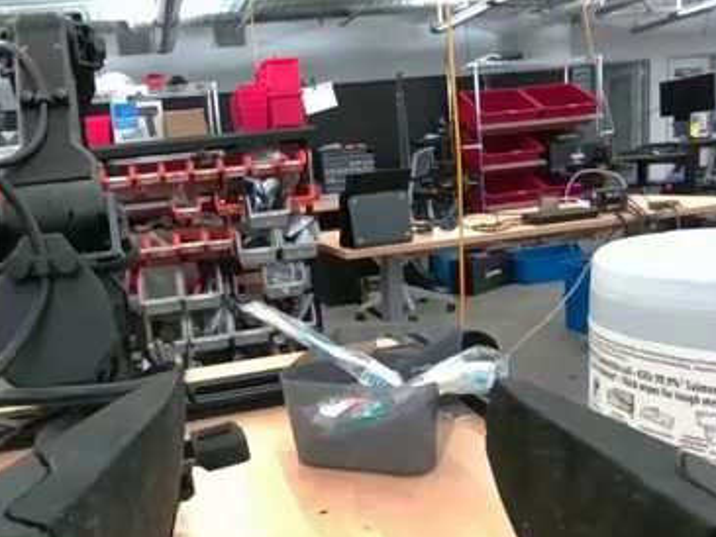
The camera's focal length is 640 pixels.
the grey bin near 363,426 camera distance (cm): 54
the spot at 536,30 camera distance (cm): 543
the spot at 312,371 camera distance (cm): 60
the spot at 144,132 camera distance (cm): 218
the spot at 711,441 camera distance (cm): 25
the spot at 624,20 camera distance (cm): 551
